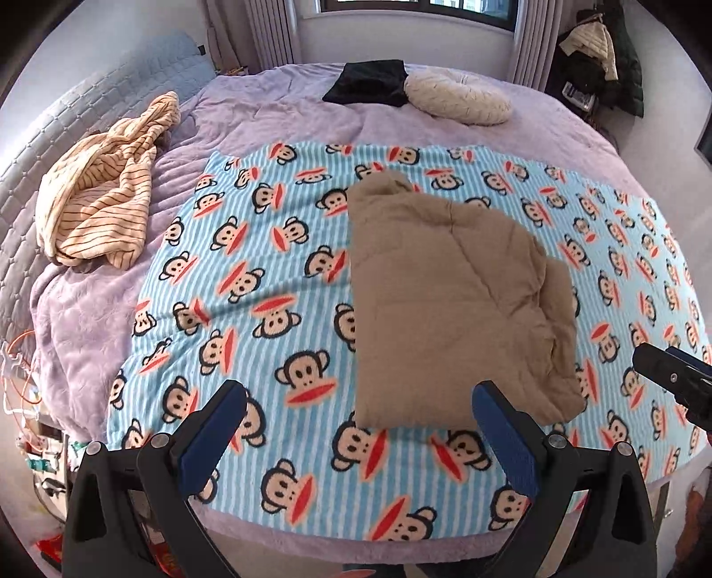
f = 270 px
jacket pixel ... [450, 307]
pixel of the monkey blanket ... [249, 285]
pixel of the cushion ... [459, 100]
